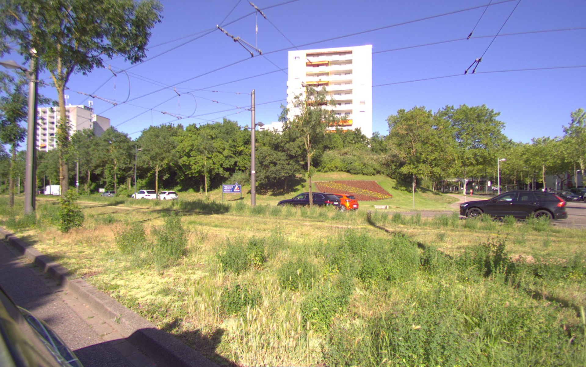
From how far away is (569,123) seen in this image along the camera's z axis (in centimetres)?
4931

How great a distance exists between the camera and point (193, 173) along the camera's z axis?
151 feet

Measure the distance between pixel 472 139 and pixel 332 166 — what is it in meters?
36.1

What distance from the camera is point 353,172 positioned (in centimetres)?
4661

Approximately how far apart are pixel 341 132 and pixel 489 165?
37.4m

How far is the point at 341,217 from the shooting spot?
13668 mm

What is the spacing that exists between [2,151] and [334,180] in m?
35.8

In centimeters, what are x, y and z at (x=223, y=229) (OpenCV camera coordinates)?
(-230, 160, 1079)

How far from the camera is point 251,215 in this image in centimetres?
1576

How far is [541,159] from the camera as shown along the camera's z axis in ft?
192

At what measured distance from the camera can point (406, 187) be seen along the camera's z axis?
43357 millimetres

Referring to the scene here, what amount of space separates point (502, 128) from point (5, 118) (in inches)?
3090

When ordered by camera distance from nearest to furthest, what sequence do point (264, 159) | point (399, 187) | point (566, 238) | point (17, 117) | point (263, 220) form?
point (566, 238) < point (263, 220) < point (17, 117) < point (264, 159) < point (399, 187)

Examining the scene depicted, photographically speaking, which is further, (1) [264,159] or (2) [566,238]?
(1) [264,159]

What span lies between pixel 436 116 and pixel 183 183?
4166cm

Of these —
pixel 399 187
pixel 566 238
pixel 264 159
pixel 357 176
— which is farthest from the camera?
pixel 357 176

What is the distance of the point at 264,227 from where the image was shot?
11.1 metres

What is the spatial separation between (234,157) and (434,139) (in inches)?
1136

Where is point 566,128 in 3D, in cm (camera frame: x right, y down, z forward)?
(4414, -828, 4837)

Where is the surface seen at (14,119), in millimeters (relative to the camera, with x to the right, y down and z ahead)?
(-14988, -3351, 16675)

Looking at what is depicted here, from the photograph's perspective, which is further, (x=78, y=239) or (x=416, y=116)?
(x=416, y=116)

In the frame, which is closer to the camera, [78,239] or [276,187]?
[78,239]

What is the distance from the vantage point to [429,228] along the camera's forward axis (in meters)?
11.5
